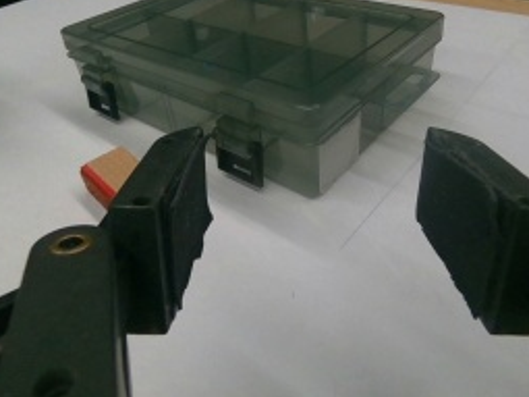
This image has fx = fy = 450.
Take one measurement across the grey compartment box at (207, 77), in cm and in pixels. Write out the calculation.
Actual span ≈ 20.4 cm
Opposite edges: (71, 56), (405, 109)
Apparent span = sqrt((405 - 71)^2 + (109 - 56)^2) = 338 px
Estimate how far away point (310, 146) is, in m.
0.186
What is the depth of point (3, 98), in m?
0.315
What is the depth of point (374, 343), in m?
0.149
